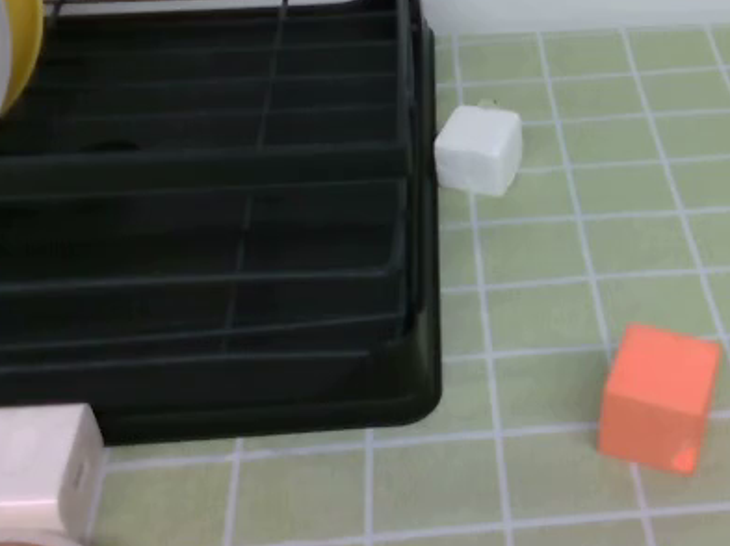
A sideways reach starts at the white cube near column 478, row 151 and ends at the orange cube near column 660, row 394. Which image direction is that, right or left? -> Right
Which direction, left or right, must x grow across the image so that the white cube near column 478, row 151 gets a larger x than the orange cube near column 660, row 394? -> Left
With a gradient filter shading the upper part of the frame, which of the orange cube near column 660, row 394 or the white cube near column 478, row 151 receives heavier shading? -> The white cube
